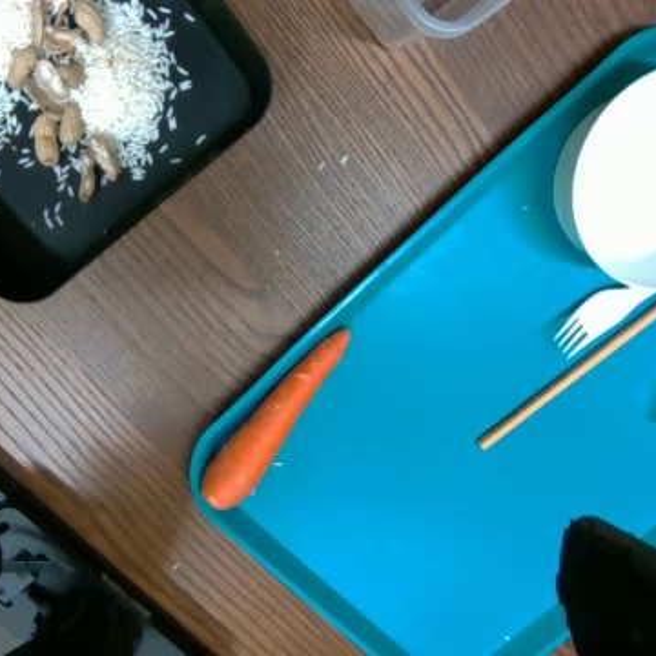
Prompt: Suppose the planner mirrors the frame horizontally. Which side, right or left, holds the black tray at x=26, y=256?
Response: Right.

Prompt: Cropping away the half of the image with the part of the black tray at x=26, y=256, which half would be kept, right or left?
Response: Right.

